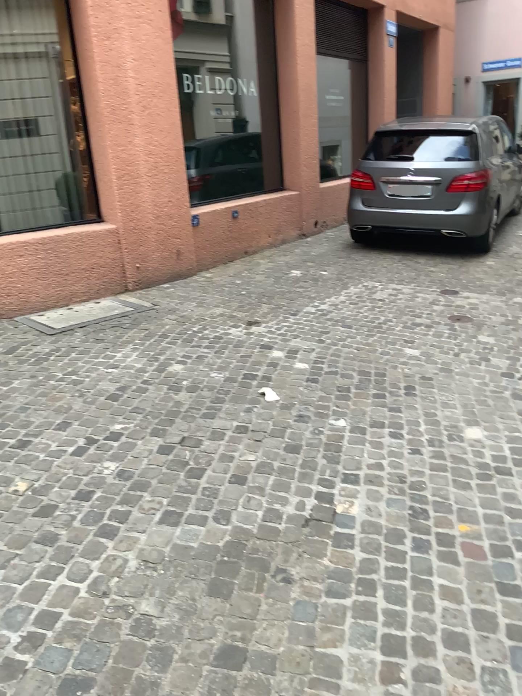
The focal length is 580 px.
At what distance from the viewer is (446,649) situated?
5.96ft

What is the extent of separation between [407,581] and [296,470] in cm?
78

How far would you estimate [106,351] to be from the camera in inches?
160

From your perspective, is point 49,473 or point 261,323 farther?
point 261,323

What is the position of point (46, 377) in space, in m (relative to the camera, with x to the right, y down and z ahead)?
(-1.34, 0.23, 3.62)

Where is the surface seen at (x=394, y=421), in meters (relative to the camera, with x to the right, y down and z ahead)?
(0.74, 0.45, 3.19)

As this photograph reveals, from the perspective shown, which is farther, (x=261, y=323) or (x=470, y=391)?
(x=261, y=323)

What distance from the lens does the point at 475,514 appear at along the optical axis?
2.46 meters

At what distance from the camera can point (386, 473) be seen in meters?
2.72

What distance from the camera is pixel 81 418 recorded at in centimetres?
314

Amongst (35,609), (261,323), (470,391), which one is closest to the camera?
(35,609)

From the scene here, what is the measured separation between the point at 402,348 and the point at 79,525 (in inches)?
105

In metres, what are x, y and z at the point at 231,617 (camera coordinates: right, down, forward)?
(-0.10, 0.92, 1.92)

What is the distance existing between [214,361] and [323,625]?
7.32 feet

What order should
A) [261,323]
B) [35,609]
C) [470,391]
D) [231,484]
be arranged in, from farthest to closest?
1. [261,323]
2. [470,391]
3. [231,484]
4. [35,609]

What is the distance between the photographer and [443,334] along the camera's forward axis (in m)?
4.44

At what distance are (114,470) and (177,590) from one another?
816 millimetres

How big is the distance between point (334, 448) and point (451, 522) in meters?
0.70

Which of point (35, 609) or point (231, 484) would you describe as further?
point (231, 484)

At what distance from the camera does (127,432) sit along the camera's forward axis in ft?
9.91

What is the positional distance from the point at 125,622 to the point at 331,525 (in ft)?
2.92

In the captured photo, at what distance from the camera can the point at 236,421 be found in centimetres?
316

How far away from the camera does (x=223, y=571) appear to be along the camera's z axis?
2109 mm
